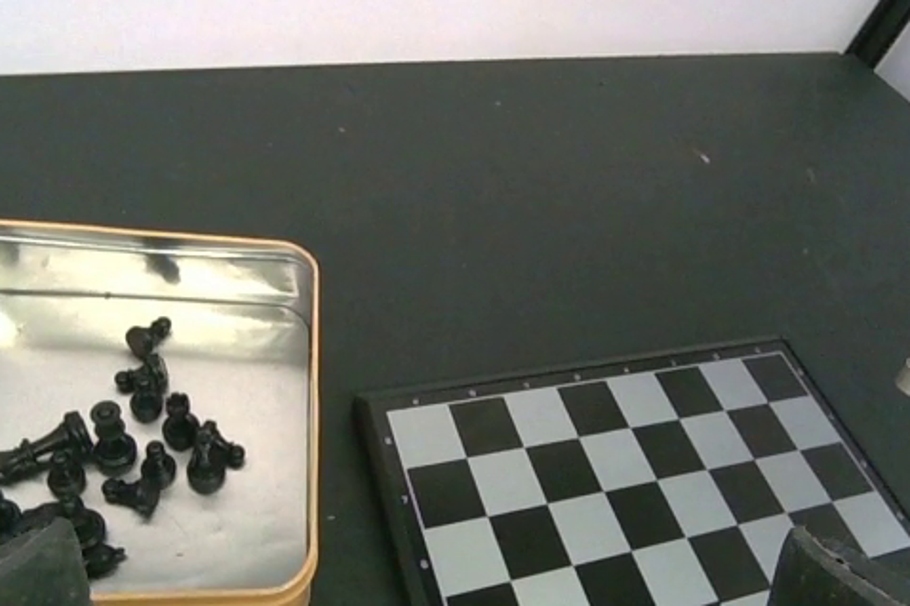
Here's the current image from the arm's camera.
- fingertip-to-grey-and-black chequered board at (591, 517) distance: 28 centimeters
